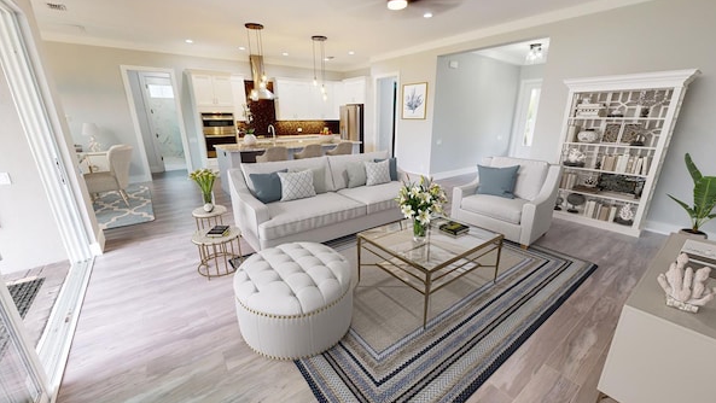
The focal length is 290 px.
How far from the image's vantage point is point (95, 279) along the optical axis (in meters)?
2.68

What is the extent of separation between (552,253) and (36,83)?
5.12 m

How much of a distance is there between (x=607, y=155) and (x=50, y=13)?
7.83 meters

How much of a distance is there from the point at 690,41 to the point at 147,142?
32.3ft

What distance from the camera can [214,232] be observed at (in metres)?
2.61

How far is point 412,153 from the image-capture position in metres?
6.47

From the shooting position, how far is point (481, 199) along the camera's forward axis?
3454 mm

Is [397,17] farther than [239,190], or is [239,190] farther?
[397,17]

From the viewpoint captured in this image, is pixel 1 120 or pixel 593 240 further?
pixel 593 240

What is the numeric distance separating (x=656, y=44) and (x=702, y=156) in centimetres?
137

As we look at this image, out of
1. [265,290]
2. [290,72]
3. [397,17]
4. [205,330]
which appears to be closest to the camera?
[265,290]

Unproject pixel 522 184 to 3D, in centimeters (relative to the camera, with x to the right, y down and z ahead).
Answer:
(202, -21, 348)

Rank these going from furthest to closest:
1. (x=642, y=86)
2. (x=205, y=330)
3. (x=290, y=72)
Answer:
(x=290, y=72) → (x=642, y=86) → (x=205, y=330)

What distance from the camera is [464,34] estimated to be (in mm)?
4905

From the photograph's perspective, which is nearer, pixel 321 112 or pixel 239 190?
pixel 239 190

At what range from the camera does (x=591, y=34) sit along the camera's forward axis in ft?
11.9

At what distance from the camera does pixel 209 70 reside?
6588 millimetres

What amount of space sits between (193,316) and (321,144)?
4.15 metres

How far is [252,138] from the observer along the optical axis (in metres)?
5.72

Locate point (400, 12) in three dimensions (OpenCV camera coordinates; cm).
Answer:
(58, -255, 392)

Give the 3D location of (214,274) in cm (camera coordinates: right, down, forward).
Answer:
(-134, 69, 274)

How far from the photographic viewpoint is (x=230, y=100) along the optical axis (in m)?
6.82

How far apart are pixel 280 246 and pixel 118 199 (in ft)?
15.1
